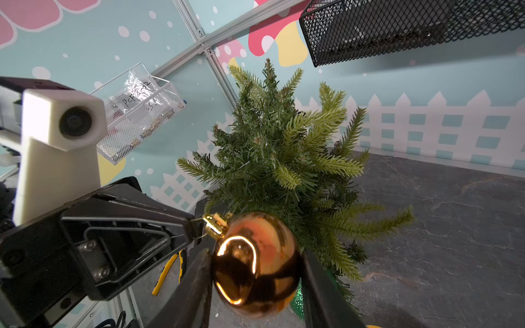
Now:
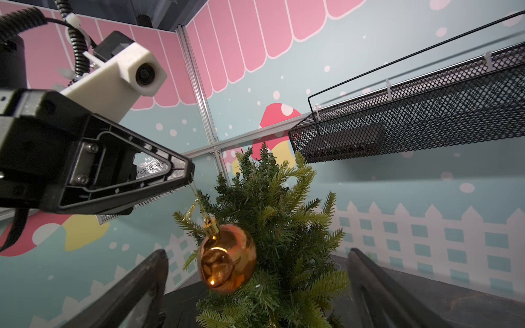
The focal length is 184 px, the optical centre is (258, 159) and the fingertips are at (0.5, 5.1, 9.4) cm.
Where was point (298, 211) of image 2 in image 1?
[320, 158]
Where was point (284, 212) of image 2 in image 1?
[304, 160]
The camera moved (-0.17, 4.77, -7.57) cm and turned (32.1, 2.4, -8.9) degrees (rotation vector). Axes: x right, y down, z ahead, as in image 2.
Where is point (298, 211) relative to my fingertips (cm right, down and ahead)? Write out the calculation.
Match in image 1: (320, 158)
Lens distortion: small
With the camera's turn undone = (320, 158) rotated by (-32.1, -2.4, 8.9) degrees = (313, 284)
Disparity in y = 284 − 211 = 73 px
Pixels from centre = 284 − 159 = 125 px
Depth = (focal length × move down − pixels from centre × move ahead) / disparity = (184 × 4.77 − 125 × (-7.57)) / 73 = (877.68 − (-946.25)) / 73 = 1823.93 / 73 = 25.0 cm
Right of the camera ≈ 5.5 cm
Down from the camera ≈ 6.7 cm
From the fingertips = (right, down, depth) − fingertips = (5.5, 6.7, 25.0) − (0.5, 5.1, 9.4) = (5.0, 1.6, 15.6) cm
If I closed now, would that point be between the fingertips? no
